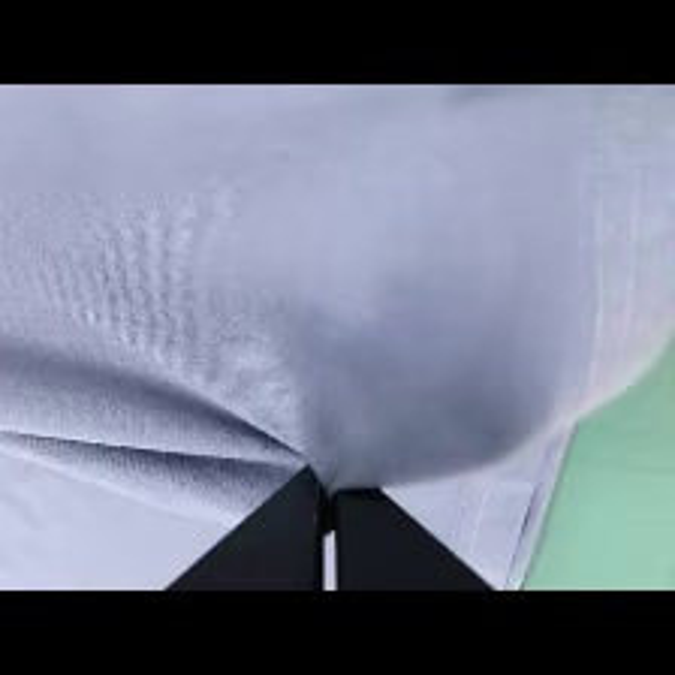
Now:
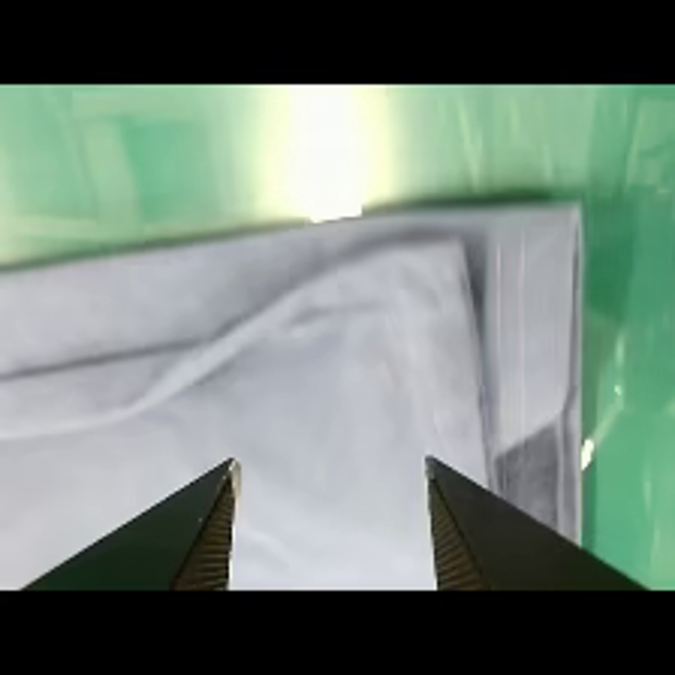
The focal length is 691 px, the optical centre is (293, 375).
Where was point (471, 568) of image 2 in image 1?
on the gripper
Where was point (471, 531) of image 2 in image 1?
on the gripper
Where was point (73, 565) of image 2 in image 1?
on the gripper
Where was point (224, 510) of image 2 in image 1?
on the gripper
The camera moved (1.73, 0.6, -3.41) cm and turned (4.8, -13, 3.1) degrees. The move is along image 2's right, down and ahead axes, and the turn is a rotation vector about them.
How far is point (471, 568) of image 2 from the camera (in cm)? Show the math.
Same point in image 1: it moves with the camera, so can't triangulate
Depth by eye ≈ 14.1 cm
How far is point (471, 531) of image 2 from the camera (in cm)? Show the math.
Same point in image 1: it moves with the camera, so can't triangulate
Depth by eye ≈ 14.2 cm
